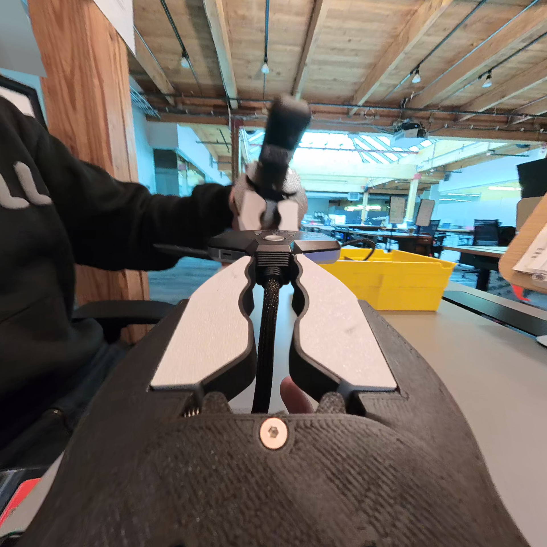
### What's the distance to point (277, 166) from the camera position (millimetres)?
306 millimetres

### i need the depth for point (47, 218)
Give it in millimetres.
303 millimetres

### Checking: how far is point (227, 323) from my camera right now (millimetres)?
83 millimetres

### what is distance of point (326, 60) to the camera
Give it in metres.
3.724 metres

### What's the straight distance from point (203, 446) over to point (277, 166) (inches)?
12.4 inches

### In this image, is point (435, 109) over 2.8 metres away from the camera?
Yep

